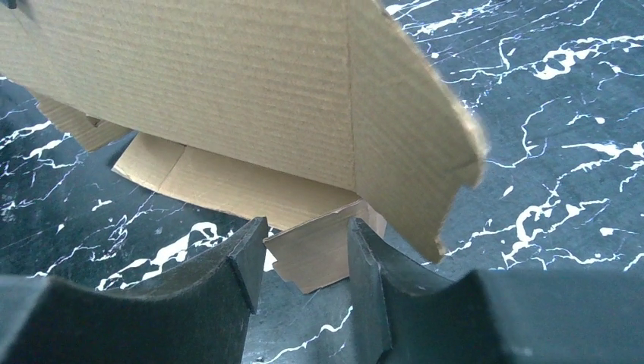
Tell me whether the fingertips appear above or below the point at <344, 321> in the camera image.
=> above
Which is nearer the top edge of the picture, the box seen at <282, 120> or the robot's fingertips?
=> the box seen at <282, 120>
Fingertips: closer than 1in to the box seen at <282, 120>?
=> no
